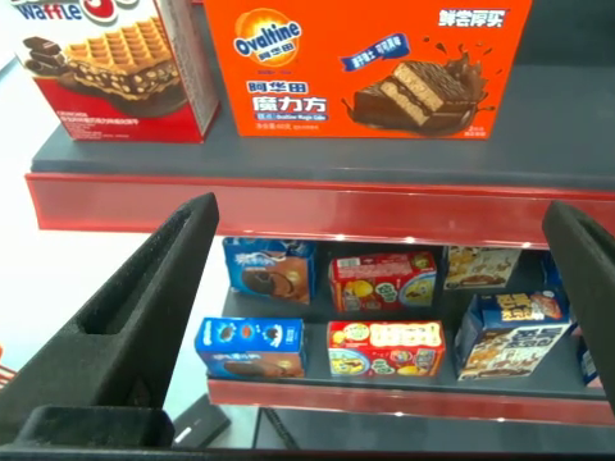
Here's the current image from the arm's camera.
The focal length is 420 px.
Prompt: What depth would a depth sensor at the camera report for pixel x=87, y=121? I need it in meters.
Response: 0.292 metres

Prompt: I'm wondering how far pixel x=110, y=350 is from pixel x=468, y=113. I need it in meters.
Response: 0.247 metres

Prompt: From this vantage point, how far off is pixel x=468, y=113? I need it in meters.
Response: 0.260 metres

